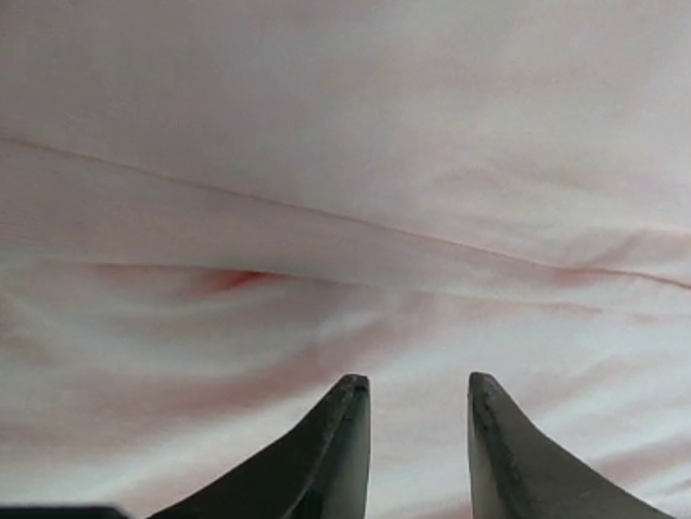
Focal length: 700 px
Operator: Does the surface at x=154, y=40 appear closer to the camera than the surface at x=663, y=22 in this picture?
A: No
B: Yes
Robot: B
Operator: Does the surface at x=310, y=297 appear closer to the camera than the surface at x=675, y=265 in this picture?
A: No
B: Yes
Robot: B
Operator: Does the surface at x=376, y=459 appear closer to the camera than the surface at x=31, y=222 in this picture?
A: Yes
B: No
Robot: B
Operator: Work out how far the surface at x=681, y=81 is from the camera's viewpoint.
A: 0.044 m
B: 0.086 m
C: 0.023 m
D: 0.168 m
Robot: D
Operator: Distance of the surface at x=675, y=265 relative to the surface at x=681, y=81?
A: 0.065 m
B: 0.038 m
Robot: A
